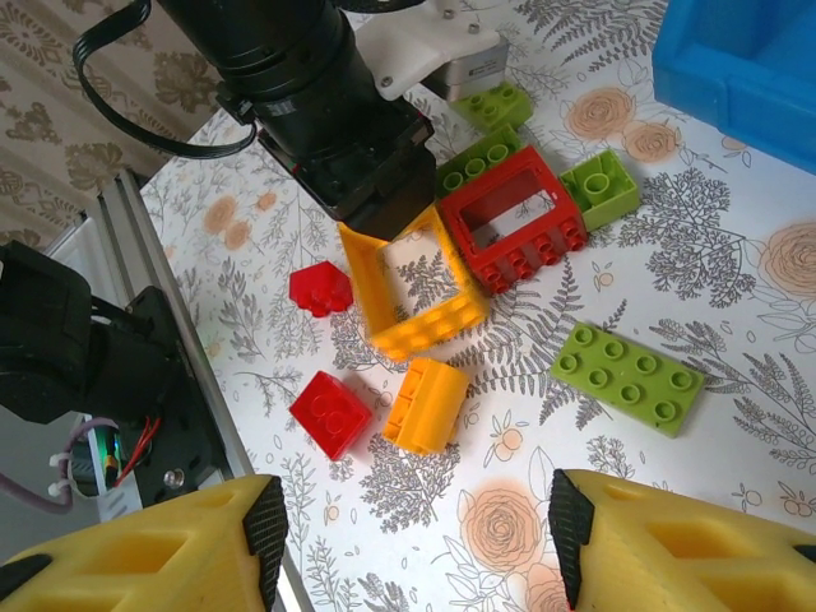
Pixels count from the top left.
Would a person facing the camera see the green square brick located at (502, 105) to the right of the green lego located at (644, 383)? yes
If you cut the photo vertically between the red hollow frame lego located at (511, 260) and the green lego located at (644, 383), would the green lego located at (644, 383) be on the left-hand piece? no
